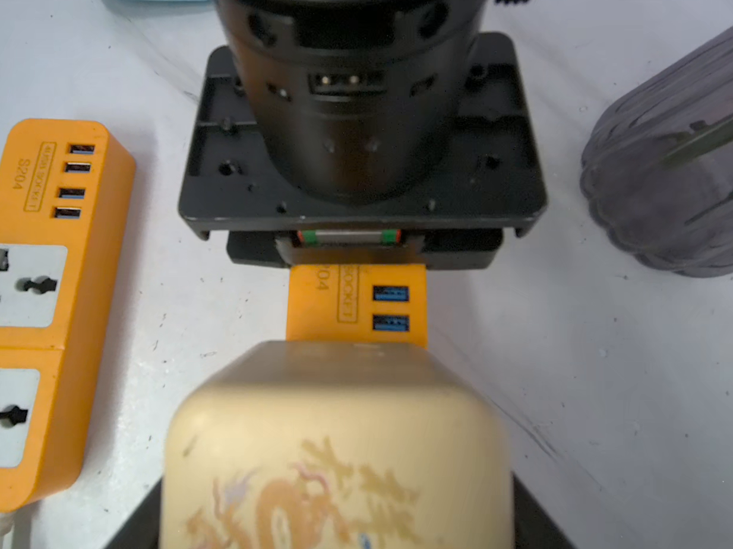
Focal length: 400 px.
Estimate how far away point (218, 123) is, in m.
0.120
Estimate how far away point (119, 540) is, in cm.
7.0
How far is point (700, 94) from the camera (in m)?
0.165
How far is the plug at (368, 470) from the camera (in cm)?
6.3
